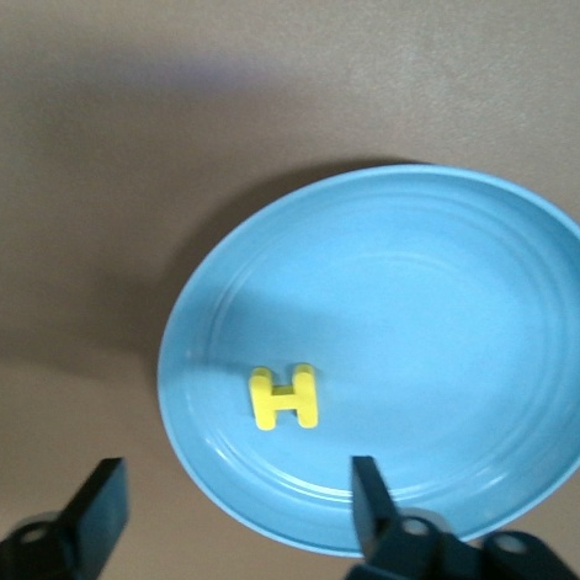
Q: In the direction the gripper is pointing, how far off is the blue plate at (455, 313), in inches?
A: 2.0 in
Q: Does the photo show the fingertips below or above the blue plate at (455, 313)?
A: below
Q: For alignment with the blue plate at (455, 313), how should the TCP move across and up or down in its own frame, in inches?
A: right 3.6 in, up 1.9 in
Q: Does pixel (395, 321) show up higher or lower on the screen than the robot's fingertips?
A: higher
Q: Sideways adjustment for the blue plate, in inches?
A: right 3.6 in
